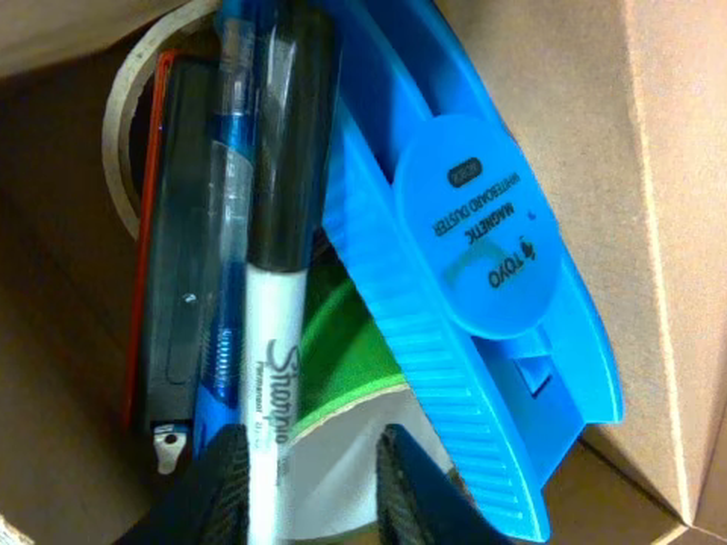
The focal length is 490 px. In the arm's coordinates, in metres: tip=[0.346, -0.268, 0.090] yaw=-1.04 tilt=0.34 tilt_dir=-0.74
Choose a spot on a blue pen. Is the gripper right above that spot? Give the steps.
Blue pen: at (217, 395)
Spot straight below the gripper: (294, 403)
Offset right in the image ≈ -0.015 m
Offset up in the image ≈ -0.003 m
Image right, in the arm's axes = (cos(yaw), sin(yaw)) = (cos(-1.04), sin(-1.04)) = (0.506, -0.862)
Image up, in the arm's axes = (-sin(yaw), cos(yaw)) = (0.862, 0.506)
Move = offset right · image right + offset up · image up = -0.015 · (0.506, -0.862) + (-0.003) · (0.862, 0.506) = (-0.010, 0.011) m
Goal = tip + move = (0.346, -0.268) + (-0.010, 0.011) = (0.336, -0.257) m
Distance to move = √((-0.010)² + 0.011²) = 0.015 m
Lined up (within 0.02 m)? 0.015 < 0.02, so yes
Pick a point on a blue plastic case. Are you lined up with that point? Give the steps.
Blue plastic case: at (438, 220)
Spot straight below the gripper: (294, 403)
Offset right in the image ≈ 0.033 m
Offset up in the image ≈ 0.039 m
Image right, in the arm's axes = (cos(yaw), sin(yaw)) = (cos(-1.04), sin(-1.04)) = (0.506, -0.862)
Image up, in the arm's axes = (-sin(yaw), cos(yaw)) = (0.862, 0.506)
Move = offset right · image right + offset up · image up = 0.033 · (0.506, -0.862) + 0.039 · (0.862, 0.506) = (0.050, -0.009) m
Goal = tip + move = (0.346, -0.268) + (0.050, -0.009) = (0.396, -0.277) m
Distance to move = √(0.050² + (-0.009)²) = 0.051 m
Lined up (within 0.02 m)? 0.051 ≥ 0.02, so no
